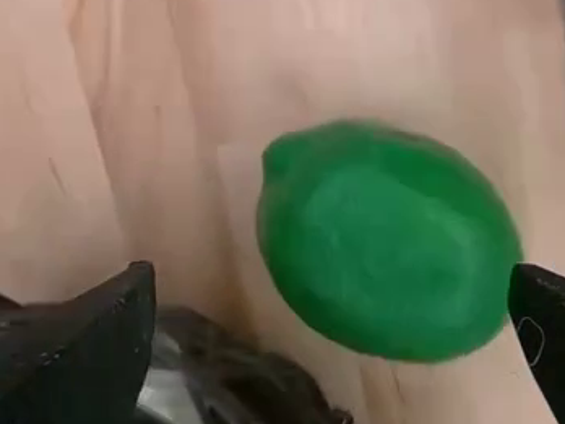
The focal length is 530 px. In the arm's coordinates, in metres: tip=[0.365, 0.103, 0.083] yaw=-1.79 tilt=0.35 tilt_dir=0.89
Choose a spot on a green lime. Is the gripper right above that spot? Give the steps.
Green lime: at (385, 241)
Going straight down, the gripper lands at: (367, 240)
Offset right in the image: about 0.004 m
Offset up in the image: about 0.000 m
Image right, in the arm's axes = (cos(yaw), sin(yaw)) = (cos(-1.79), sin(-1.79)) = (-0.217, -0.976)
Image up, in the arm's axes = (-sin(yaw), cos(yaw)) = (0.976, -0.217)
Move = offset right * image right + offset up * image up = 0.004 * (-0.217, -0.976) + 0.000 * (0.976, -0.217) = (-0.001, -0.004) m
Target = tip + move = (0.365, 0.103) + (-0.001, -0.004) = (0.364, 0.099) m
Distance to move = sqrt((-0.001)^2 + (-0.004)^2) = 0.004 m
Lined up (within 0.02 m)? 0.004 < 0.02, so yes
